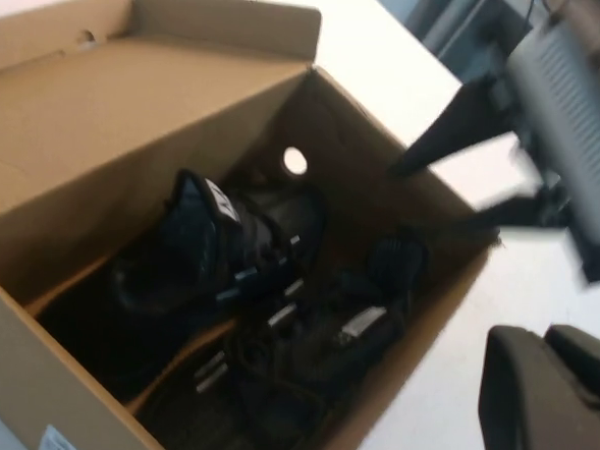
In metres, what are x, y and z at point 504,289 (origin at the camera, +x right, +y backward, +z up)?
(0.215, -0.650, -0.068)

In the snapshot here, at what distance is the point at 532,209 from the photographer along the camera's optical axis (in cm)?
33.7

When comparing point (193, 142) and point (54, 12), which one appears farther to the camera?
point (54, 12)

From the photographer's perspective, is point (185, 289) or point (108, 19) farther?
point (108, 19)

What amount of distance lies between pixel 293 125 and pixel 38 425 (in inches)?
12.84

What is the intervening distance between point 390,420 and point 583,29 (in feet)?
1.10

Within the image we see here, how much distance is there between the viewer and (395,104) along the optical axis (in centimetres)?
77.7

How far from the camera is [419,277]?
45.7 cm

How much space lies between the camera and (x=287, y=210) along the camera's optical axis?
502 mm

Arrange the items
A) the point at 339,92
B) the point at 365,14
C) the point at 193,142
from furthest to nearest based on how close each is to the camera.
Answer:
1. the point at 365,14
2. the point at 339,92
3. the point at 193,142

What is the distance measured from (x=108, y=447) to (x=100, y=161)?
161mm

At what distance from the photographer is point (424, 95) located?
2.690ft

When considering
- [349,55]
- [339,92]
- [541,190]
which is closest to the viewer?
[541,190]

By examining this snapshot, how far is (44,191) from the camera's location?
0.33 m

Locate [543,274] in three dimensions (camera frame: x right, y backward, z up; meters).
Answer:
(0.273, -0.694, -0.056)

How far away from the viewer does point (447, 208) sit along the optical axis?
0.50 metres

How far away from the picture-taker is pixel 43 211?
1.121 feet

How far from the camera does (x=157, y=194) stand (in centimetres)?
44.9

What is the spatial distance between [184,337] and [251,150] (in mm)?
206

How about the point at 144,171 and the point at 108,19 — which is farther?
the point at 108,19

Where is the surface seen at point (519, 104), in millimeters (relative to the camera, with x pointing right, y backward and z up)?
(107, -306, 59)

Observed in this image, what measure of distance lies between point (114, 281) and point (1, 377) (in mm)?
78

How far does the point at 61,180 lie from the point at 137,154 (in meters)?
0.05
